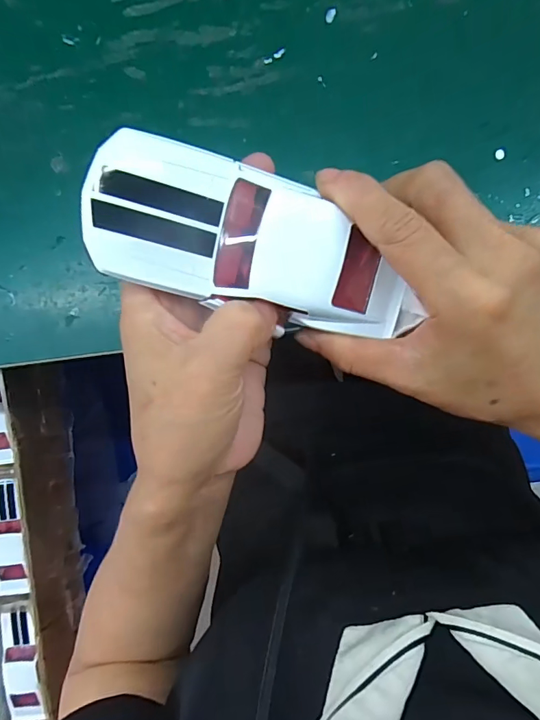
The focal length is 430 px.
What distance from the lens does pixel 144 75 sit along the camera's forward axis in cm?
28.7

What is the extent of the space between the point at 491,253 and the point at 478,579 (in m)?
0.160

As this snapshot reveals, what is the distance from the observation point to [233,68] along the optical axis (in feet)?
0.926

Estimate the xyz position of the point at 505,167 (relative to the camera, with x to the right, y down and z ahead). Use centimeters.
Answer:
(14.9, -12.2, 26.9)

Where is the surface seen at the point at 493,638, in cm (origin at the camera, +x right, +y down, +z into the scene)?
(8.9, 11.1, 17.0)

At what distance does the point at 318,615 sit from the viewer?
0.657 feet

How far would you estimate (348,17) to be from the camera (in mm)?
275

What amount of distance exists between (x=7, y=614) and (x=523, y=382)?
0.593 meters

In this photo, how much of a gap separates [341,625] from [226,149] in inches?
11.18

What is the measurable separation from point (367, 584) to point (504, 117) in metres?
0.291

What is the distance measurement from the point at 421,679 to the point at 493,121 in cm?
30.8

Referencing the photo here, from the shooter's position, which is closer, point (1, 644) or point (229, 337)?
point (229, 337)

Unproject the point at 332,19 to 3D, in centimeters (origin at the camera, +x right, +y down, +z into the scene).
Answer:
(4.0, -22.1, 27.6)

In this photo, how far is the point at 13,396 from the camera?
18.47 inches

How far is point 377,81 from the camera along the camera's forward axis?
275 millimetres

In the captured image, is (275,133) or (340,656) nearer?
(340,656)

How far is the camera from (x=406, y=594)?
21.0cm

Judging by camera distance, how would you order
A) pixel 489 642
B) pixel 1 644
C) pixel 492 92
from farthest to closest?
pixel 1 644
pixel 492 92
pixel 489 642

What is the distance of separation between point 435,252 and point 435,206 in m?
0.020

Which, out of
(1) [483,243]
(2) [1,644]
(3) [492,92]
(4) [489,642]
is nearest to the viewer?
(1) [483,243]

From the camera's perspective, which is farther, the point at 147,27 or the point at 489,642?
the point at 147,27

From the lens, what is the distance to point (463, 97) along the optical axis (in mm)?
271

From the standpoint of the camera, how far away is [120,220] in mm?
148
